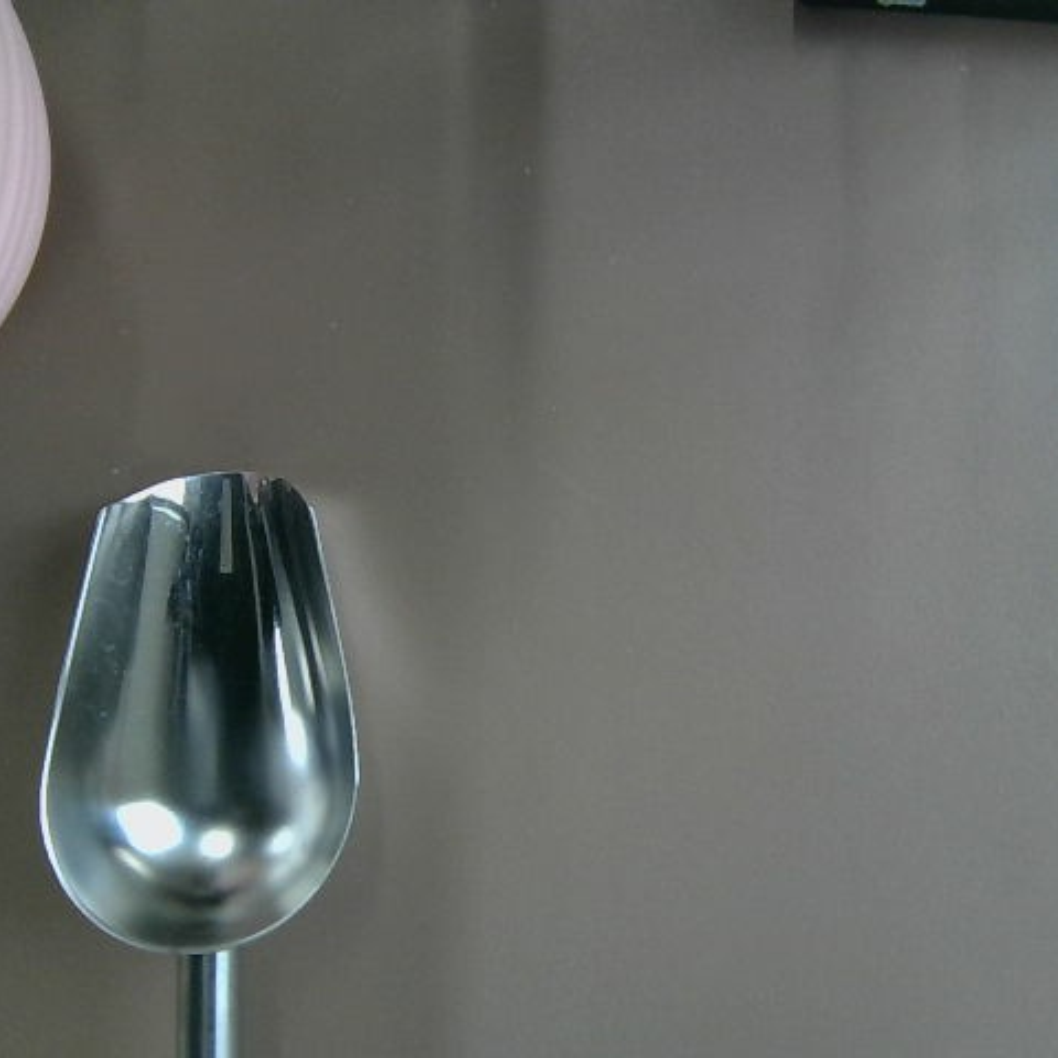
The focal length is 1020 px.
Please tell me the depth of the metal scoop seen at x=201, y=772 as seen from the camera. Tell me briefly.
Estimated at 325 millimeters.
